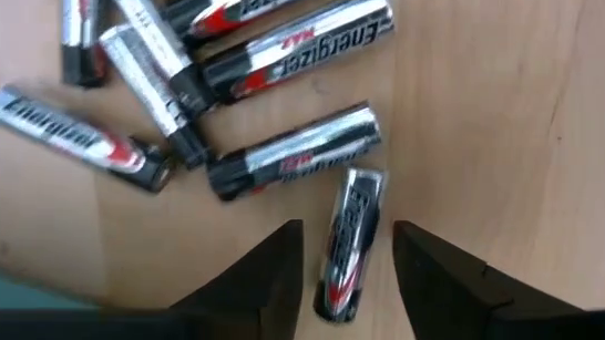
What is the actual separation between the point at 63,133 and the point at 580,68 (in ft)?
0.469

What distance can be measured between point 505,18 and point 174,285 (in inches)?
5.16

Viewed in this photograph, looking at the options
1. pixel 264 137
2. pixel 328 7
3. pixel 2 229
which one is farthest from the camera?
pixel 2 229

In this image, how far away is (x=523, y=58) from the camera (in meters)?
0.093

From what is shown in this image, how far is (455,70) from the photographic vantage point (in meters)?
0.096

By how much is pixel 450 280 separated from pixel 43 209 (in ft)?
0.422

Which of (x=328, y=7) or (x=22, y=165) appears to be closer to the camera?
(x=328, y=7)

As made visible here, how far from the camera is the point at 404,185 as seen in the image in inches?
4.19

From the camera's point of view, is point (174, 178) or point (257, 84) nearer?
point (257, 84)

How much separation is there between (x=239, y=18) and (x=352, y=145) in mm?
43

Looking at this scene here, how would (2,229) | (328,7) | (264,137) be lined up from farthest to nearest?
(2,229) → (264,137) → (328,7)

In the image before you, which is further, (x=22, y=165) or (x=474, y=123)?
(x=22, y=165)

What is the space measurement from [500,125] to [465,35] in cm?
2.7

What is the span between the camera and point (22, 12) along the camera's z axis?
4.20 inches

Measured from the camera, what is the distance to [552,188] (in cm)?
10.1

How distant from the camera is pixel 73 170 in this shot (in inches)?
4.68

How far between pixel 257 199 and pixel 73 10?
70 millimetres

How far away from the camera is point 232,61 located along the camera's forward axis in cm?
9.2

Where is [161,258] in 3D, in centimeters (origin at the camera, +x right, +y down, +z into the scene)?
(-4.8, 3.0, 12.4)

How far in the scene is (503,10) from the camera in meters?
0.090

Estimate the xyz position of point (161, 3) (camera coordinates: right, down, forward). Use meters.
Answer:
(-0.039, -0.046, 0.101)

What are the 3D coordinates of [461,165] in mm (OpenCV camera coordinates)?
(47, -1, 103)

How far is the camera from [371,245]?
10.5 cm
